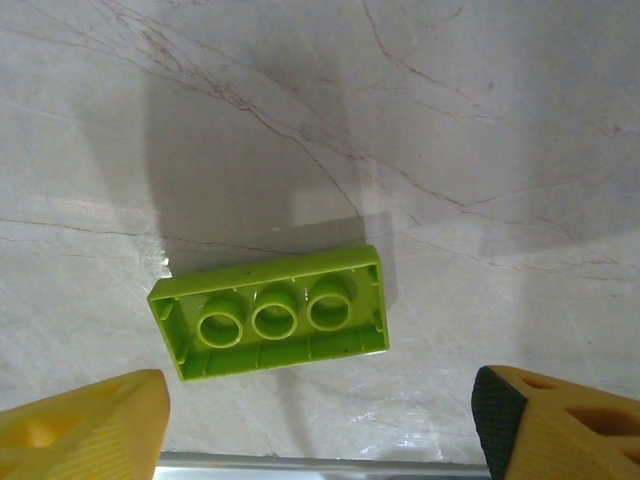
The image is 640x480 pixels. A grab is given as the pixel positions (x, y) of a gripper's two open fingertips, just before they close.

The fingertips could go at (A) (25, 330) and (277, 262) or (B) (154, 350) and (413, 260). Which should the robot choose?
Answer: B

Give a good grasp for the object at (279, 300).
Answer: [[257, 224], [291, 370]]

